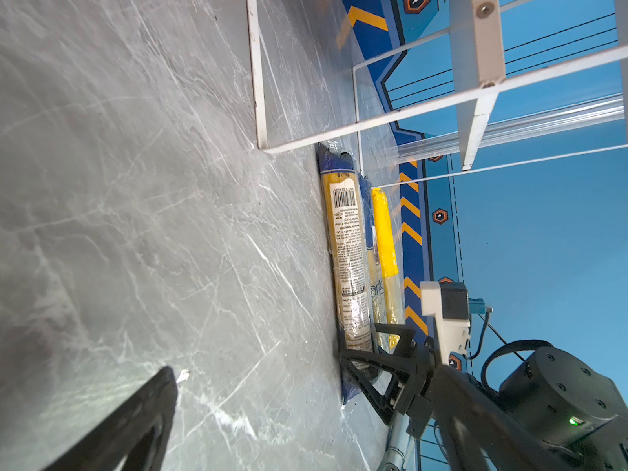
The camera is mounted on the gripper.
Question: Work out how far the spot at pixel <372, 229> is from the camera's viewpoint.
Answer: 394 millimeters.

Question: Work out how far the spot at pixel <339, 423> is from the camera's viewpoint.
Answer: 315 millimeters.

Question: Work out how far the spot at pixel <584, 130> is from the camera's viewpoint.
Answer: 718 millimeters.

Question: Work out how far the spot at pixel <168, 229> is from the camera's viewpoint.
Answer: 140 millimeters.

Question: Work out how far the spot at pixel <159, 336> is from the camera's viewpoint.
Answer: 132 millimeters.

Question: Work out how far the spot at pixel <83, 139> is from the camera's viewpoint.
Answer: 109 millimeters.

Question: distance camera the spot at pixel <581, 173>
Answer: 697 millimeters.

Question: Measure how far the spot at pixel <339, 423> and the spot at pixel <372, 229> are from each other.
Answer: 236 millimeters.

